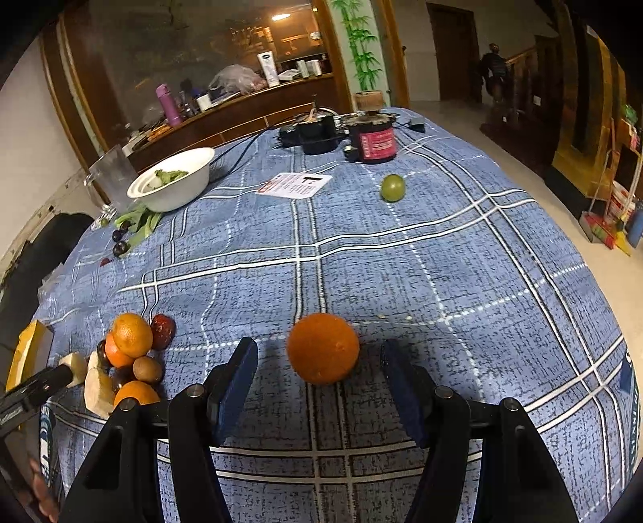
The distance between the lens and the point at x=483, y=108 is 242.6 cm.
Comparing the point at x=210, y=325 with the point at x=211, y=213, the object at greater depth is the point at x=211, y=213.
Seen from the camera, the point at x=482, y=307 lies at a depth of 12.5 cm.
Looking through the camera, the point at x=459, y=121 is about 220.7 cm away.
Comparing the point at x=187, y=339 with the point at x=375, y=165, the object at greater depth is the point at x=375, y=165.
